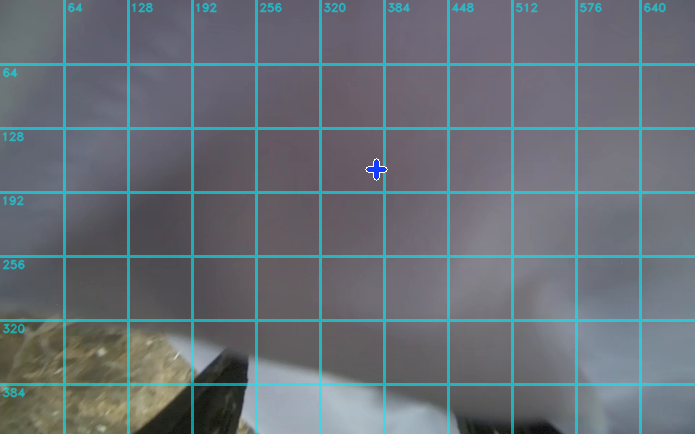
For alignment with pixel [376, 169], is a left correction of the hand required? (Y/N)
N.
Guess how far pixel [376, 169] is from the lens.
Approx. 9.7 cm.
